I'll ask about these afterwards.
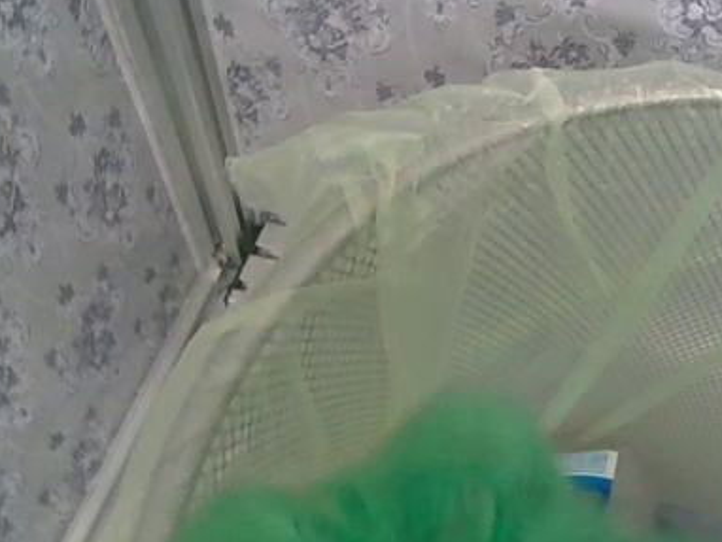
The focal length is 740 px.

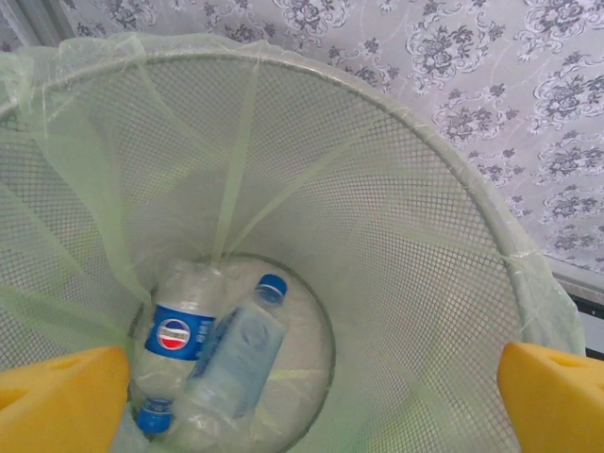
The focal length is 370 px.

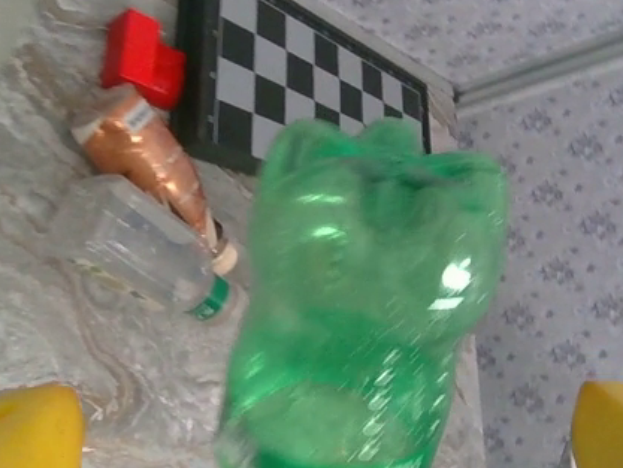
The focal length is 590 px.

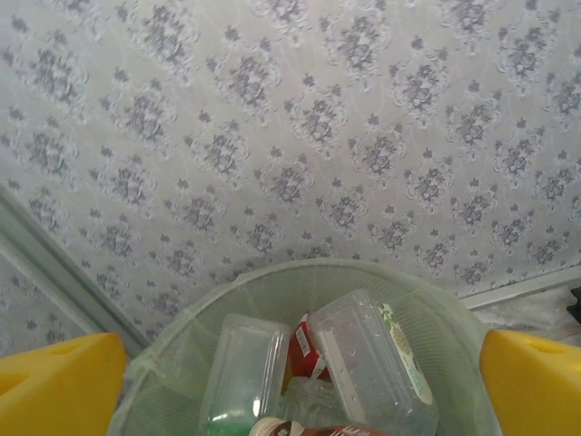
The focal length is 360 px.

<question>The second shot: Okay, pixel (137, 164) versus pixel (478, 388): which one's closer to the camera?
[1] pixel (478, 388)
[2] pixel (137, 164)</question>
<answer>[1] pixel (478, 388)</answer>
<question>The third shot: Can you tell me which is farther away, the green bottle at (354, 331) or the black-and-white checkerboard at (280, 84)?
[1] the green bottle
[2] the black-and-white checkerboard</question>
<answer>[2] the black-and-white checkerboard</answer>
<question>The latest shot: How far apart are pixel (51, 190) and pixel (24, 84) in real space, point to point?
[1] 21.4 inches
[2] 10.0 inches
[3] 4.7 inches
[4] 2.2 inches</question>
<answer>[3] 4.7 inches</answer>
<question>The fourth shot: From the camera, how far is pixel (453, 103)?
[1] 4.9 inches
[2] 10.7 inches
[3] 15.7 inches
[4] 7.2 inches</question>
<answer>[3] 15.7 inches</answer>
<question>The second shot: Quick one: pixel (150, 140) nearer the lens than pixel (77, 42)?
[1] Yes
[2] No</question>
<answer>[2] No</answer>
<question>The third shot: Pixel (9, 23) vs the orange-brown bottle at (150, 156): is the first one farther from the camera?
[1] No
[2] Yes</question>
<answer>[1] No</answer>
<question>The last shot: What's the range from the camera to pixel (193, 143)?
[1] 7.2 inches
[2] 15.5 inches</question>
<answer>[2] 15.5 inches</answer>
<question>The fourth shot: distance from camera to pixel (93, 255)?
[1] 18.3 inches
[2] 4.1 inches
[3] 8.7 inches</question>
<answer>[1] 18.3 inches</answer>
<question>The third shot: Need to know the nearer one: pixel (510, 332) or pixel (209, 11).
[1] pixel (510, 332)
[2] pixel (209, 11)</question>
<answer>[2] pixel (209, 11)</answer>
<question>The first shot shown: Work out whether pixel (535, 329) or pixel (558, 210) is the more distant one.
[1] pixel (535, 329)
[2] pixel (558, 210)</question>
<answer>[1] pixel (535, 329)</answer>
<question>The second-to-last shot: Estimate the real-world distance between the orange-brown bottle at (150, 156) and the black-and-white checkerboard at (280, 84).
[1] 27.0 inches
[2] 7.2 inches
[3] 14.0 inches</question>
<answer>[2] 7.2 inches</answer>
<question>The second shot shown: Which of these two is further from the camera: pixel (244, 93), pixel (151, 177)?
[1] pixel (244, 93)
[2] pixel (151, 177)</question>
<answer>[2] pixel (151, 177)</answer>
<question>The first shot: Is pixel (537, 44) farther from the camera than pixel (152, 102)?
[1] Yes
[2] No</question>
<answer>[2] No</answer>
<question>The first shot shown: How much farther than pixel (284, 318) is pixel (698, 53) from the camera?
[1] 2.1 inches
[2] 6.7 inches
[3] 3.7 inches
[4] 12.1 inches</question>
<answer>[2] 6.7 inches</answer>
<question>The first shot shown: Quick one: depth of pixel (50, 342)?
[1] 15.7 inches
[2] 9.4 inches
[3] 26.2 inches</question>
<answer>[1] 15.7 inches</answer>
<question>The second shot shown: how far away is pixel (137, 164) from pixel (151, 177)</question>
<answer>0.8 inches</answer>
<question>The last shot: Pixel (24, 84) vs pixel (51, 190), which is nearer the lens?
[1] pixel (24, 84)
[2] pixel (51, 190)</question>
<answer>[1] pixel (24, 84)</answer>
